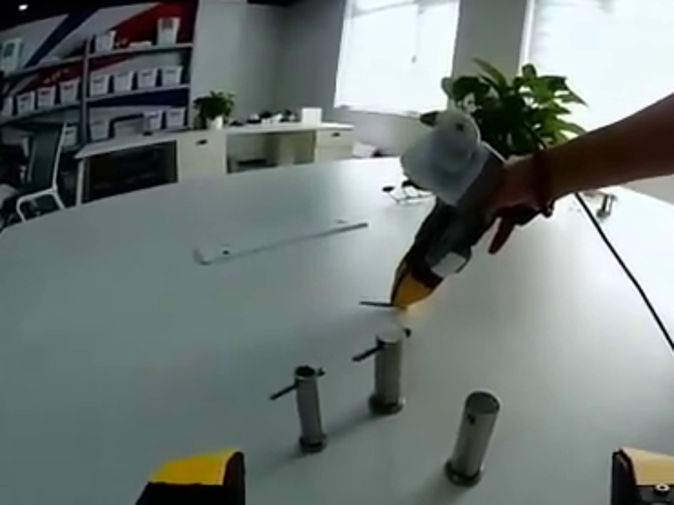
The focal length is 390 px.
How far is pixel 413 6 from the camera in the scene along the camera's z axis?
10.770ft

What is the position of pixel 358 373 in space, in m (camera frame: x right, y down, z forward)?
(0.016, 0.100, 0.308)

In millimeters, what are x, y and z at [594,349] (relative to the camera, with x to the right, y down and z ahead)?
(265, 99, 324)

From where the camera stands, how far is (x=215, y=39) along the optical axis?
4.751m

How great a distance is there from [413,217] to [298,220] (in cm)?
22.1

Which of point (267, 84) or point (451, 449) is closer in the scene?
point (451, 449)

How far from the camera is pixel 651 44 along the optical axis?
1.542 meters

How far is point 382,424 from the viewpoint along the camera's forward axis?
0.834ft

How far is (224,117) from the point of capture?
130.03 inches

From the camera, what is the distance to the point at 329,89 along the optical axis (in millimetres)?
4537

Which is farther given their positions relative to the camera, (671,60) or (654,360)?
(671,60)

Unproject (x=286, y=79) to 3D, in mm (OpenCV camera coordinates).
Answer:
(-860, -2587, 5347)

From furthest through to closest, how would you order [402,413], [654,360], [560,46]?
[560,46] → [654,360] → [402,413]

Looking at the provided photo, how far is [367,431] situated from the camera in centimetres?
24.8

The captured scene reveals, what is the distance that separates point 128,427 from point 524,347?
0.362 meters

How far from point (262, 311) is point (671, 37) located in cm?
269.2

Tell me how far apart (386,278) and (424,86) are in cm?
338.1

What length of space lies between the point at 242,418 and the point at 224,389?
0.038 metres

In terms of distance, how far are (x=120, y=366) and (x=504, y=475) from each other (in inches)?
12.98

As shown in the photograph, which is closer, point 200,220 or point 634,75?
point 200,220

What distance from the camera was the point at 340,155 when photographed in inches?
144.64

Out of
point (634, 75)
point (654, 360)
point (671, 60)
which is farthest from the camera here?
point (634, 75)

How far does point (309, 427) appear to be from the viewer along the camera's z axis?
0.226m
